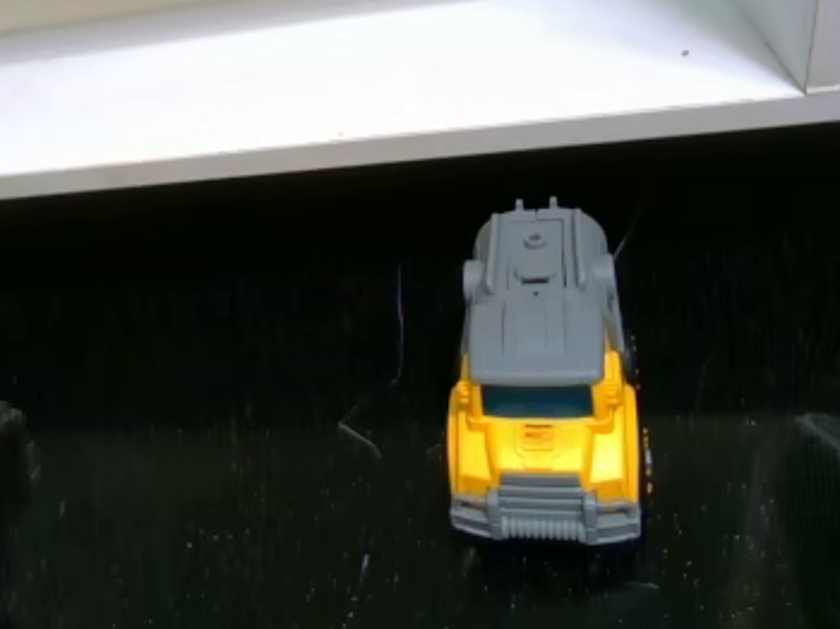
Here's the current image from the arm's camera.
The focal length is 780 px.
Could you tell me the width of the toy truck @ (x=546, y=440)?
48 millimeters
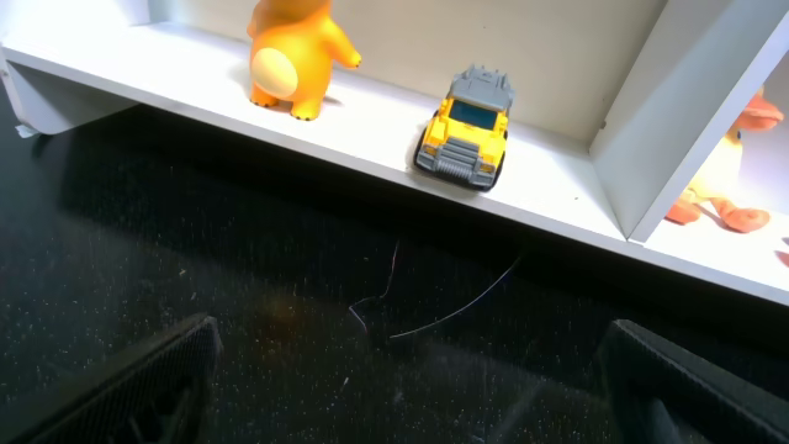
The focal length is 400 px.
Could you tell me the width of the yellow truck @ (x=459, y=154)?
51 millimeters
